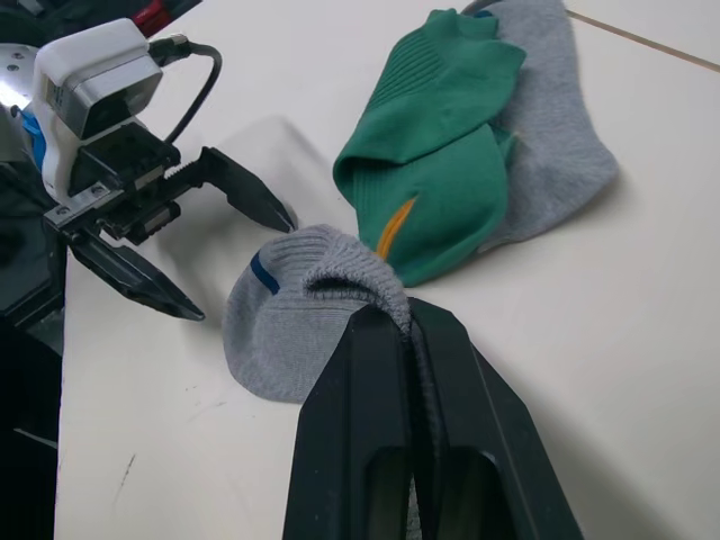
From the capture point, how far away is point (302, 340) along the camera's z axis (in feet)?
0.568

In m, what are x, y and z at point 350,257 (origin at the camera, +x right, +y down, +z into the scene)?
(-0.002, -0.002, 0.096)

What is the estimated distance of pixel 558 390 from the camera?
16.2cm

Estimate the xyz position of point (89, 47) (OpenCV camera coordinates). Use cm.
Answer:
(-11.5, -9.3, 18.4)

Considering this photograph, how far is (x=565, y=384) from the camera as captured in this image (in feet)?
0.534

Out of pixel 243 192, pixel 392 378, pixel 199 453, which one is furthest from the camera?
pixel 243 192

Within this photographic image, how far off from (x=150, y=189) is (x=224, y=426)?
131mm

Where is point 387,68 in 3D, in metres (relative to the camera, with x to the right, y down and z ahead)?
(0.016, -0.115, 0.253)

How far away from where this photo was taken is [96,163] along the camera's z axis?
21.3cm

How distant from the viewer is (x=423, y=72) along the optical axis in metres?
0.237

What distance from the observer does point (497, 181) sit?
0.613 feet

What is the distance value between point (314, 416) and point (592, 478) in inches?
4.94

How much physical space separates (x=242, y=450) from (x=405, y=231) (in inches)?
4.85

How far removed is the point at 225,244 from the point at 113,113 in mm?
99

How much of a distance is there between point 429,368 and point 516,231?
14.5 cm

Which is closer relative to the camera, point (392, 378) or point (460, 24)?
point (392, 378)

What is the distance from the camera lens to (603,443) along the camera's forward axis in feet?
0.490

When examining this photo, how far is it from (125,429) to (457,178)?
21.2cm

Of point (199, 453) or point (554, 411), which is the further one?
point (199, 453)

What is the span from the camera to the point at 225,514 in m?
0.186

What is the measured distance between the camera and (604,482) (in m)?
0.143

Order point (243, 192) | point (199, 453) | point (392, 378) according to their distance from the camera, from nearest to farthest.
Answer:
point (392, 378) < point (199, 453) < point (243, 192)

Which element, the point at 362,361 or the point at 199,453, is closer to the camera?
the point at 362,361
